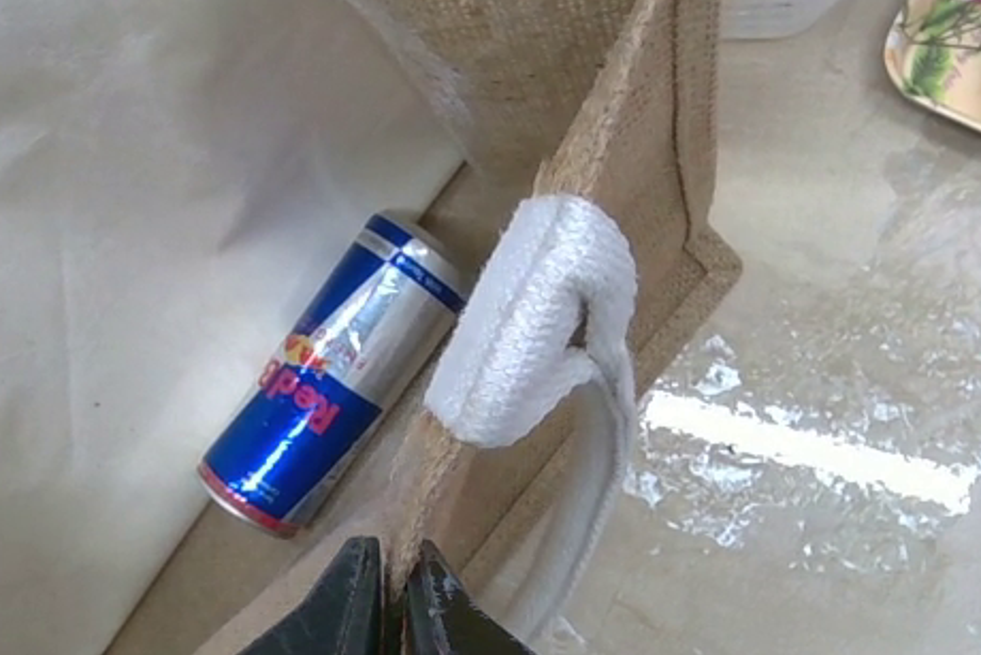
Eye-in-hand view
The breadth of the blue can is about 1.9 inches.
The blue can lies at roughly 12.9 inches from the camera.
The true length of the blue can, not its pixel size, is 5.2 inches.
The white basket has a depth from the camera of 11.8 inches.
